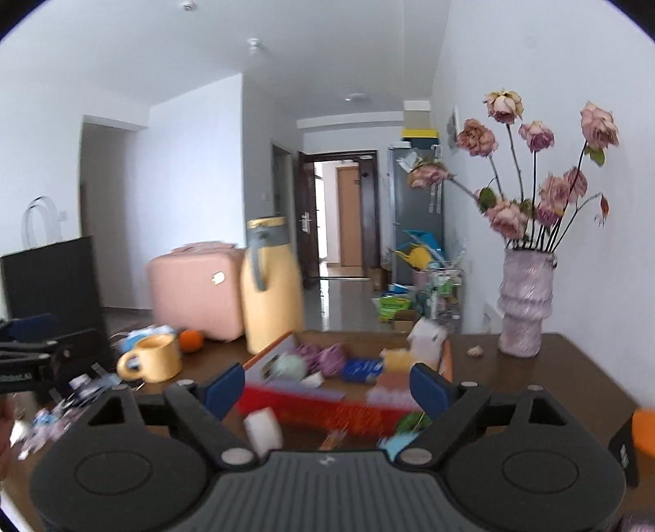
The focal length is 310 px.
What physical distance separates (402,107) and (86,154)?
15.572 ft

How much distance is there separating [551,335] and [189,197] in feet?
10.943

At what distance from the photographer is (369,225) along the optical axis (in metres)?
4.771

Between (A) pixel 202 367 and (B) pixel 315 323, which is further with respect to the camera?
(B) pixel 315 323

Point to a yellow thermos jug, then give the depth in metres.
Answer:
(272, 287), 0.652 metres

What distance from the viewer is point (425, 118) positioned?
3231mm

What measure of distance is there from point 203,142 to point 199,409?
3438mm

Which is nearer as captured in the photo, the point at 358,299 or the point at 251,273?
the point at 251,273

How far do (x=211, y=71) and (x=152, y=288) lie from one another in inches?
112.81

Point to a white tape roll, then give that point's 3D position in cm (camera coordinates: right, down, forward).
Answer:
(264, 430), at (-8.1, 17.4, 35.7)

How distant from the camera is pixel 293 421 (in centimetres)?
42.7

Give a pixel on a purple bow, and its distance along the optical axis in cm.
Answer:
[324, 358], 57.6 cm

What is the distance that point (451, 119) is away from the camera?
202.5 centimetres

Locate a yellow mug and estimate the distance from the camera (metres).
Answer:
(158,358), 0.561 metres

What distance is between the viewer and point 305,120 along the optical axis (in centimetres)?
426.3

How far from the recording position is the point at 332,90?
3178 millimetres

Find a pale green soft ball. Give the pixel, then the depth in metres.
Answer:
(291,366), 0.529 metres

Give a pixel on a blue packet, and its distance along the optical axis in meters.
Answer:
[362, 368], 0.558 meters

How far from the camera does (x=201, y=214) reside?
9.811 ft

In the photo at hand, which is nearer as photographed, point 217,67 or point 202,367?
point 202,367

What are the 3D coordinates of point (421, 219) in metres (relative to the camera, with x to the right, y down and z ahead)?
(0.986, -0.778, 3.055)

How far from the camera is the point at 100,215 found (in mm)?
3277

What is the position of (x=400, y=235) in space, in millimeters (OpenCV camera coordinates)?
(767, -623, 3146)
